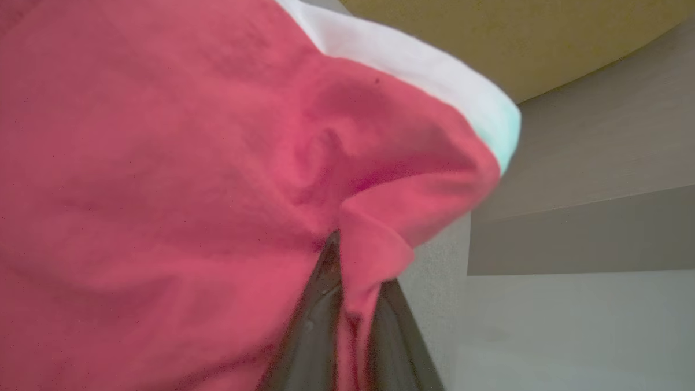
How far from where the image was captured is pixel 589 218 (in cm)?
34.3

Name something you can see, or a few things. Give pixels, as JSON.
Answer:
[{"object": "red garment", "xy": [152, 186]}]

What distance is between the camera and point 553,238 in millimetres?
396

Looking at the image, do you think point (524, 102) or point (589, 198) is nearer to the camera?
point (589, 198)

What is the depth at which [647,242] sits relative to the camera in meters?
0.342

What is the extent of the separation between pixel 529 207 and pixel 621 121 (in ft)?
0.461

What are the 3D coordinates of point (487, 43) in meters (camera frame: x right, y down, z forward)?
(0.174, -0.189, 0.361)

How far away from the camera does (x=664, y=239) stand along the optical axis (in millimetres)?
326

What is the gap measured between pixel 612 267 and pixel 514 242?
0.155m

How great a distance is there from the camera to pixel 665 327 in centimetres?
32.5

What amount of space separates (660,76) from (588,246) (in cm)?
22.4

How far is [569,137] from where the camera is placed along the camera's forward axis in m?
0.373

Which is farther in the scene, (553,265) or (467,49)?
(553,265)

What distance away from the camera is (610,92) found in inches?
13.90

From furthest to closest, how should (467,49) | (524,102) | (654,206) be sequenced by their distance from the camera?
1. (524,102)
2. (467,49)
3. (654,206)

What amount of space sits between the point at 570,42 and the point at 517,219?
8.76 inches

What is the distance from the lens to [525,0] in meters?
0.312

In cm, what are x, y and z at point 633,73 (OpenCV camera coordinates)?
(35.0, -15.0, 33.9)
